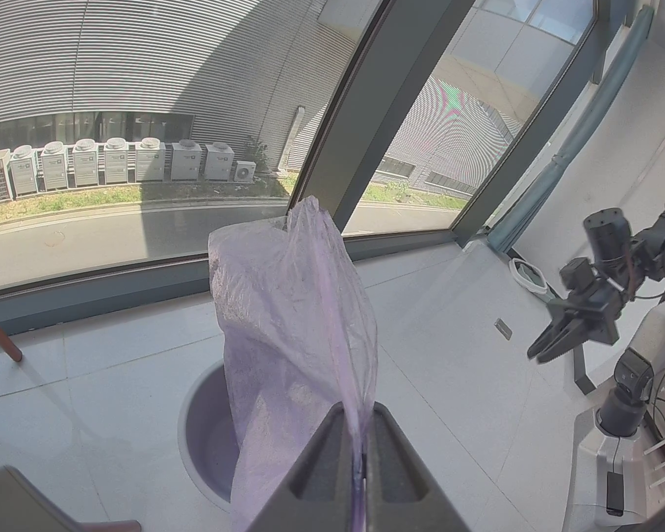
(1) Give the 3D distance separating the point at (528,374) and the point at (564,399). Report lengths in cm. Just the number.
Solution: 34.3
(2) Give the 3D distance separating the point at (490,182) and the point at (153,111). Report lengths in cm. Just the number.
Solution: 186.2
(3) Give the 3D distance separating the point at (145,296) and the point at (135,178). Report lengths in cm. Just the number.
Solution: 27.1
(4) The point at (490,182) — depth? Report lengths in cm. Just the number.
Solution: 153.9
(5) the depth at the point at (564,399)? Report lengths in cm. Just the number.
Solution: 94.9
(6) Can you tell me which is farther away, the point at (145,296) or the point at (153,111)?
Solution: point at (145,296)
